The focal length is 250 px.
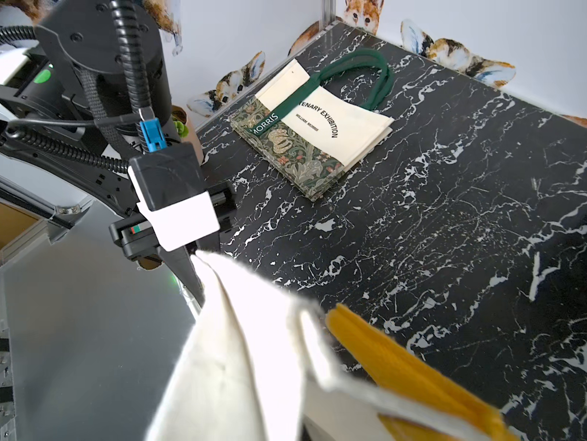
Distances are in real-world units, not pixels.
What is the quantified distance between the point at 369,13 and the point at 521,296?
2.451 feet

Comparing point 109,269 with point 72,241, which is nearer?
point 109,269

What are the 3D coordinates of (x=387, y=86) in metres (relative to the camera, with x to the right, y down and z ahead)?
(0.227, -0.309, 0.651)

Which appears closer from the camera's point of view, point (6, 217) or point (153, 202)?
point (153, 202)

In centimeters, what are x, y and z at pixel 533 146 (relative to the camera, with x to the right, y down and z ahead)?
(46.1, -13.3, 54.5)

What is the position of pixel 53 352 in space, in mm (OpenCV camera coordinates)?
(-537, 275, 483)

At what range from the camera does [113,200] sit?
40.0cm

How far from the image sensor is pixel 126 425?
410 mm

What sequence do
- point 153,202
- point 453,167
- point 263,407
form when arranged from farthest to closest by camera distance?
point 453,167 > point 153,202 > point 263,407

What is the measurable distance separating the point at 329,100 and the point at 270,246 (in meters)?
0.40

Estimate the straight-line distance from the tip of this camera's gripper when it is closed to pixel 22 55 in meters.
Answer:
0.32

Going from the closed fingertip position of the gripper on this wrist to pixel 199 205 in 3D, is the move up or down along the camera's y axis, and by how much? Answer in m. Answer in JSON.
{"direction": "up", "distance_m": 0.059}

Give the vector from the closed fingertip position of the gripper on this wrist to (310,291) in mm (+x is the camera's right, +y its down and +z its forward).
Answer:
(41, 75, 383)

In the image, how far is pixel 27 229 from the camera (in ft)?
2.18

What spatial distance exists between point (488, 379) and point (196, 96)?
88.0 cm

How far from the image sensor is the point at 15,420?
0.43m

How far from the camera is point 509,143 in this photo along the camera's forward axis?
0.56m

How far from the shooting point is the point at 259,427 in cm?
5.9

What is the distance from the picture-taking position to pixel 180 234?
0.389 ft

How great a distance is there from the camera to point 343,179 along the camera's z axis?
572 millimetres

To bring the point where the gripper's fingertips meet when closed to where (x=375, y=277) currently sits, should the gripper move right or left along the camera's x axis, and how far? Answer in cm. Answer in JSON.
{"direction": "right", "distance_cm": 15.7}

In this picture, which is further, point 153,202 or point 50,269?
point 50,269

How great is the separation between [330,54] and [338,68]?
8.0 centimetres

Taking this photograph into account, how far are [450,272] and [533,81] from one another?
1.421 feet

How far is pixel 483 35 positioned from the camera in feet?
1.94

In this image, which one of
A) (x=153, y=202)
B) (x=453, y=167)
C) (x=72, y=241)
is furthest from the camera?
(x=72, y=241)

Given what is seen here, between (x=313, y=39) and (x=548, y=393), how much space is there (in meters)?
0.92
